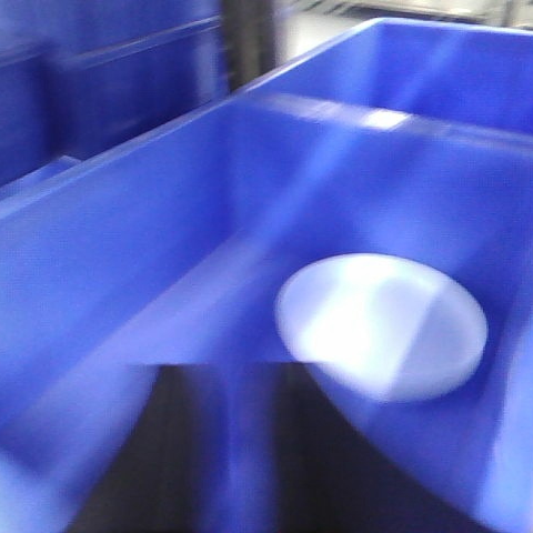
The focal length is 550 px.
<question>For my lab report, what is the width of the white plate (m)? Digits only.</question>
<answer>0.173</answer>
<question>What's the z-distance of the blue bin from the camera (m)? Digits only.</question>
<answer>0.474</answer>
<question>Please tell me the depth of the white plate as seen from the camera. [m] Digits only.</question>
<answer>0.502</answer>
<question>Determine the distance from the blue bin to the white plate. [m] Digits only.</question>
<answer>0.258</answer>
